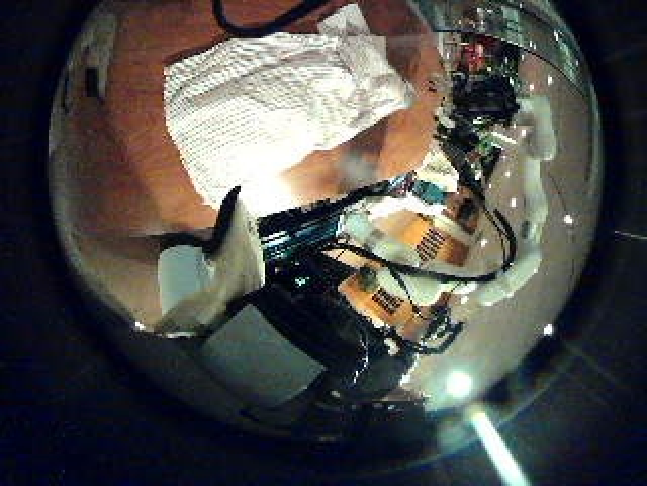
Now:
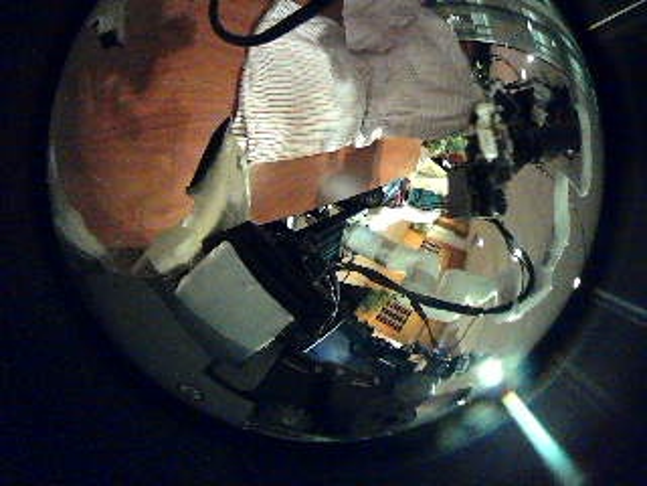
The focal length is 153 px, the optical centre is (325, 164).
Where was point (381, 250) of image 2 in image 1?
[370, 237]
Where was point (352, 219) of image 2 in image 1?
[351, 207]
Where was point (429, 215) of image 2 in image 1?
[432, 207]
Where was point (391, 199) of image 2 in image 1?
[395, 189]
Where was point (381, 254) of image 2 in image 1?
[369, 242]
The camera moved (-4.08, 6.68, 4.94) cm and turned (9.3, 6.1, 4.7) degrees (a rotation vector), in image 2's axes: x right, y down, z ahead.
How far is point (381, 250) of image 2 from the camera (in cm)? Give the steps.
Same point in image 1: (370, 237)
Lens distortion: too large to triangulate
Depth by eye ≈ 41.6 cm
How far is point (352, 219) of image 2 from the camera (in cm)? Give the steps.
Same point in image 1: (351, 207)
Lens distortion: small
Corrected for the turn = (351, 207) rotated by (-9.3, -6.1, -4.7) degrees = (340, 233)
Parallax in y = 233 − 219 = 14 px
Pixels from centre = 233 − 164 = 69 px
Depth = (focal length × move down − pixels from centre × move ahead) / parallax = (153 × 6.68 − 69 × 4.94) / 14 = (1022.04 − 340.86) / 14 = 681.18 / 14 = 48.7 cm
